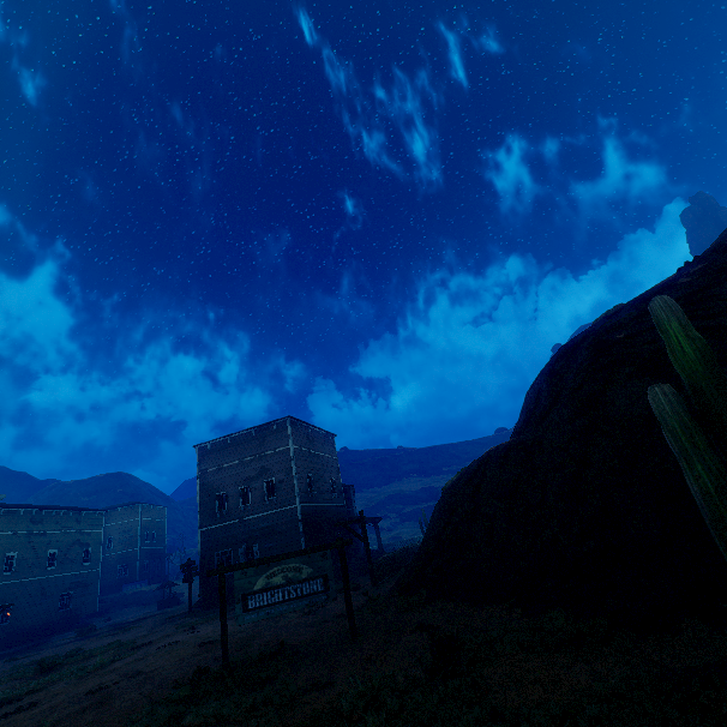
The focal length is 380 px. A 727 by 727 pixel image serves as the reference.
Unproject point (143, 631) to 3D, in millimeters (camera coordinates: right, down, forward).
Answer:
(-11970, 14642, 20918)

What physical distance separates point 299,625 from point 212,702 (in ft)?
20.1

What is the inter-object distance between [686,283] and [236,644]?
55.2 feet

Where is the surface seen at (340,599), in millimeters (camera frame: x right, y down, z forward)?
(-891, 9009, 14487)

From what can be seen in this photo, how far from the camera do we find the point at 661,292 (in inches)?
439

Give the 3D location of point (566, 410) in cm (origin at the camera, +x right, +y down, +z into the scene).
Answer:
(475, 113, 884)

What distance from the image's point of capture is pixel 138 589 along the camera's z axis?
4832 centimetres

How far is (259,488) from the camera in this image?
26.7 m

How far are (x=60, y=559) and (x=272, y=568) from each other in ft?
140

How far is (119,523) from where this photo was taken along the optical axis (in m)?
55.6

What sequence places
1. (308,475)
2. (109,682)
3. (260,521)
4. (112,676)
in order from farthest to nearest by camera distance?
(308,475)
(260,521)
(112,676)
(109,682)

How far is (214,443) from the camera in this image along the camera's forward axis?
29.3m

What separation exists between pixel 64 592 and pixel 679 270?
53.6 metres

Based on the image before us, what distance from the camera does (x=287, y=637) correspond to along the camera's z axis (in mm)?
11007

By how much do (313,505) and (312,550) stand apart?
18.5 m

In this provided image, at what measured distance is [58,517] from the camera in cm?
3926

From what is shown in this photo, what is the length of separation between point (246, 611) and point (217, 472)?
21.2 metres

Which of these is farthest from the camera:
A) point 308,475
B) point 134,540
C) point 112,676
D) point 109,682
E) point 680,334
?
point 134,540

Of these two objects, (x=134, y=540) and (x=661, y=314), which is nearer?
(x=661, y=314)

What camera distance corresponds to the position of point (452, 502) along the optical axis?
40.4 ft

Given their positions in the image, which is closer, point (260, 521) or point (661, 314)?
point (661, 314)

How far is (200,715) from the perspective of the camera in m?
6.19
